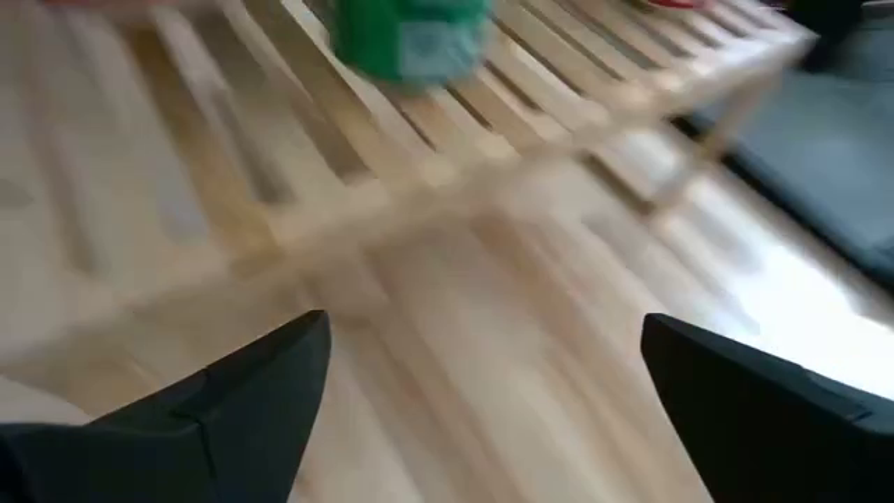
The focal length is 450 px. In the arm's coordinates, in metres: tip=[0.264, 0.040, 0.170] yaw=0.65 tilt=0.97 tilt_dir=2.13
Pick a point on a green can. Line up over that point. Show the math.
Green can: pixel (408, 35)
Going straight down, the gripper lands at: (430, 464)
Error right in the image ≈ -0.030 m
Error up in the image ≈ 0.111 m
Image right, in the arm's axes = (cos(yaw), sin(yaw)) = (cos(0.65), sin(0.65)) = (0.796, 0.605)
Image up, in the arm's axes = (-sin(yaw), cos(yaw)) = (-0.605, 0.796)
Move = error right · image right + error up · image up = -0.030 · (0.796, 0.605) + 0.111 · (-0.605, 0.796) = (-0.091, 0.070) m
New position = tip + move = (0.264, 0.040) + (-0.091, 0.070) = (0.173, 0.110) m
Length of the move = √((-0.091)² + 0.070²) = 0.115 m
Lined up before moving (within 0.02 m)? 0.115 ≥ 0.02, so no
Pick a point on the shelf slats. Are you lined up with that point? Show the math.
Shelf slats: pixel (419, 140)
Going straight down, the gripper lands at: (430, 464)
Error right in the image ≈ -0.022 m
Error up in the image ≈ 0.087 m
Image right, in the arm's axes = (cos(yaw), sin(yaw)) = (cos(0.65), sin(0.65)) = (0.796, 0.605)
Image up, in the arm's axes = (-sin(yaw), cos(yaw)) = (-0.605, 0.796)
Move = error right · image right + error up · image up = -0.022 · (0.796, 0.605) + 0.087 · (-0.605, 0.796) = (-0.070, 0.056) m
New position = tip + move = (0.264, 0.040) + (-0.070, 0.056) = (0.194, 0.096) m
Length of the move = √((-0.070)² + 0.056²) = 0.090 m
Lined up (within 0.02 m)? 0.090 ≥ 0.02, so no
